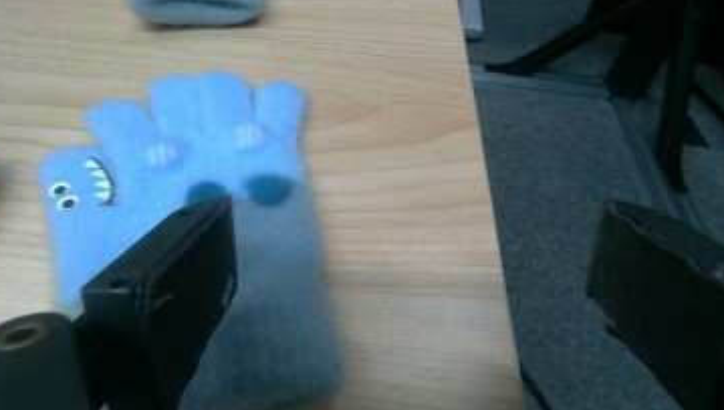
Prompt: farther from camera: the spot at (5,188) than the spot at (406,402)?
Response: yes

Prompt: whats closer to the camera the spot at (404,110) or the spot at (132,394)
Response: The spot at (132,394) is in front.

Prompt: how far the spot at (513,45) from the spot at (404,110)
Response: Looks like 133.4cm.

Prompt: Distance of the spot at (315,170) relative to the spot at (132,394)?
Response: I'd say 10.0cm.

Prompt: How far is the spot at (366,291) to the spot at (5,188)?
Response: About 12.1cm.

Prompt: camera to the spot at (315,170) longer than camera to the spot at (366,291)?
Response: yes

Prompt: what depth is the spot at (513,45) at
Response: Roughly 134.7cm.

